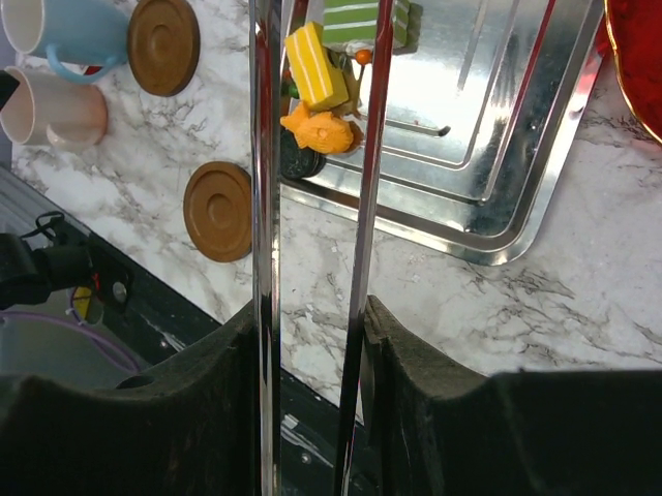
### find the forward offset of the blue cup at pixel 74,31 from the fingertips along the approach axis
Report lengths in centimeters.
36.1

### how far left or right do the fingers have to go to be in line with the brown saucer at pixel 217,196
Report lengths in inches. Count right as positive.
-4.5

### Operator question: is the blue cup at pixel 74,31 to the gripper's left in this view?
yes

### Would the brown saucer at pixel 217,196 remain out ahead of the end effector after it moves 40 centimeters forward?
no

